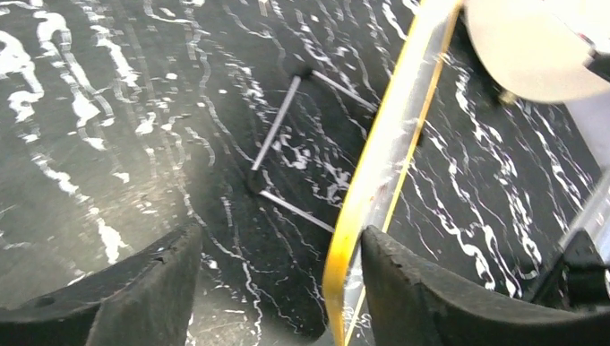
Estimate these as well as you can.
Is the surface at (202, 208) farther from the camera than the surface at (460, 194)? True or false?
false

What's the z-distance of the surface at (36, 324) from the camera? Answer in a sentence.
Seen from the camera, the surface at (36, 324) lies at a depth of 51 millimeters.

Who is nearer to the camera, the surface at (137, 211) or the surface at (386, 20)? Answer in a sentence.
Of the surface at (137, 211) and the surface at (386, 20), the shallower in depth is the surface at (137, 211).

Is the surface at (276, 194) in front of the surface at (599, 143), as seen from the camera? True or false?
true

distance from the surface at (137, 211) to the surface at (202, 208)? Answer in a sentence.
The 3D distance between the surface at (137, 211) and the surface at (202, 208) comes to 54 millimeters.

